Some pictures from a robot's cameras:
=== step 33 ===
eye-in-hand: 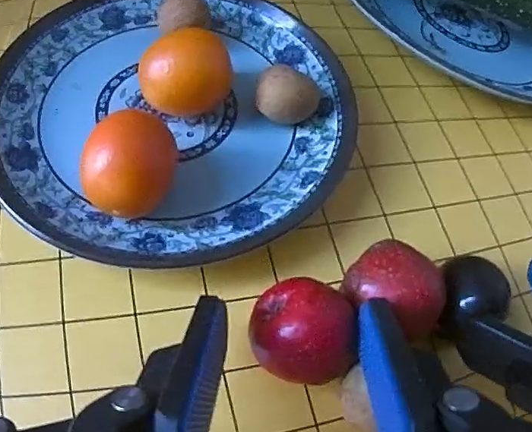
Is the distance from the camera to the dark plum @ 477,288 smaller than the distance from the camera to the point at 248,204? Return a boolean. True
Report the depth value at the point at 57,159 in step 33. 15.8 centimeters, roughly.
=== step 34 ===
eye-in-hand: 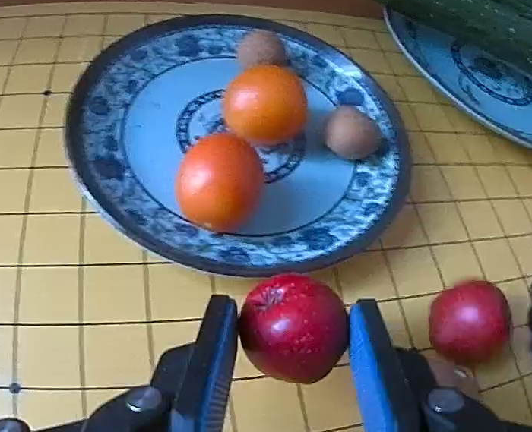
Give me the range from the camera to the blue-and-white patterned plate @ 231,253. I'd say 16.3 centimeters.
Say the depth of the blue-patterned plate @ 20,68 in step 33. The blue-patterned plate @ 20,68 in step 33 sits about 16.9 centimeters away.
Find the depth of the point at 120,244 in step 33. It's roughly 14.0 centimeters from the lens.
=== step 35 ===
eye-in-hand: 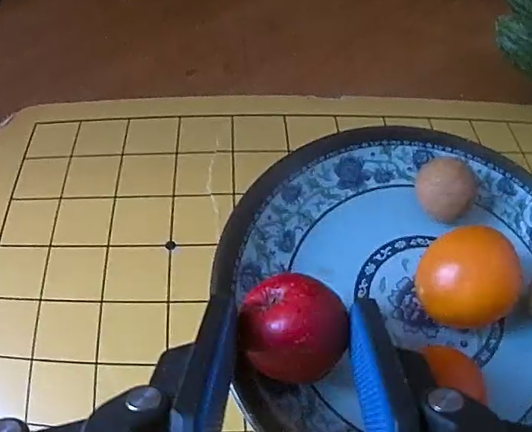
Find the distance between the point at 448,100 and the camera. Estimated at 22.7 centimeters.
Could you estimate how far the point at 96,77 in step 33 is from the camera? Approximately 18.1 centimeters.
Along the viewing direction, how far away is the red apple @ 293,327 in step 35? It's roughly 11.6 centimeters from the lens.
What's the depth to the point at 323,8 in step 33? 23.6 centimeters, roughly.
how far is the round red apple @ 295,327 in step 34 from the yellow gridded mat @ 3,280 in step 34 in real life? About 10.6 centimeters.
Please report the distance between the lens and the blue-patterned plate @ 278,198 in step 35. It's about 16.7 centimeters away.
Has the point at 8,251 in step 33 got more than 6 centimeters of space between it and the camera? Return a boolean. True
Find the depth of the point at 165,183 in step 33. 13.9 centimeters, roughly.
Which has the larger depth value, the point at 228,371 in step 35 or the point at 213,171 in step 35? The point at 213,171 in step 35 is further.
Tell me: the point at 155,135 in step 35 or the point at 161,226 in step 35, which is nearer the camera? Should be the point at 161,226 in step 35.
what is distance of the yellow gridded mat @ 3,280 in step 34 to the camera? The camera is 14.7 centimeters from the yellow gridded mat @ 3,280 in step 34.
